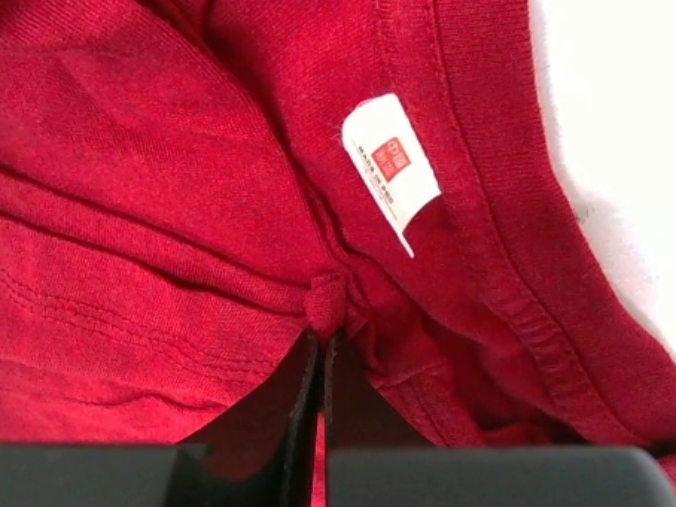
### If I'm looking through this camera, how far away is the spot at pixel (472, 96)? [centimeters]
About 10.2 centimeters.

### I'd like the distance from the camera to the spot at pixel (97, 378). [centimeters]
About 16.6 centimeters.

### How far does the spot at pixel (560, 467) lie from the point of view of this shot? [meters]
About 0.032 meters.

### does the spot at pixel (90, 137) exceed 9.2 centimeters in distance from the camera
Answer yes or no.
Yes.

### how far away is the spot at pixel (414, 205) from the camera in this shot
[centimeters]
About 11.5 centimeters.

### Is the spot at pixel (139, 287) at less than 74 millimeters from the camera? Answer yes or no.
No.

